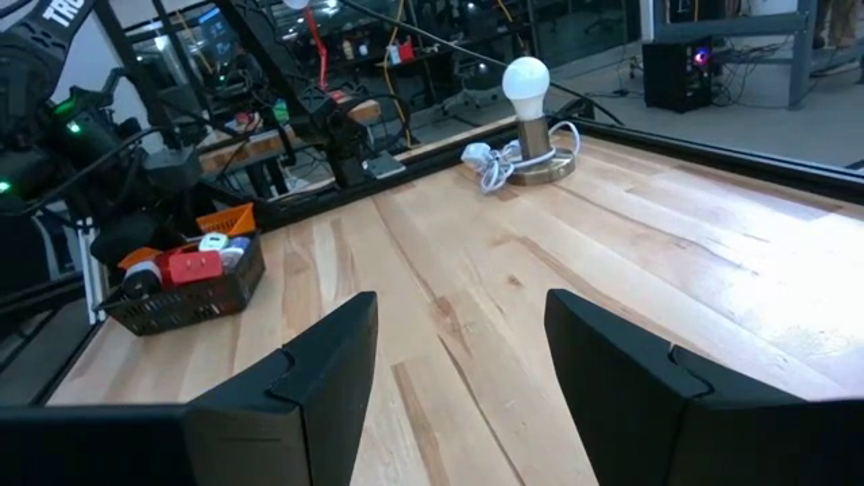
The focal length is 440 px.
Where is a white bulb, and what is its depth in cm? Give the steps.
Location: (527, 73)
Edges: (525, 57), (525, 120)
Size in the image = 120 - 57 = 63 px
Real size ≈ 8.1 cm
Distance from the camera = focal length * real size / size in the image = 440 * 8.1 / 63 = 56.6 cm
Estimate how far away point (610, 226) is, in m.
0.437
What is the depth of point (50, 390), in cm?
43.6
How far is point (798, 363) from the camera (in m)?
0.248
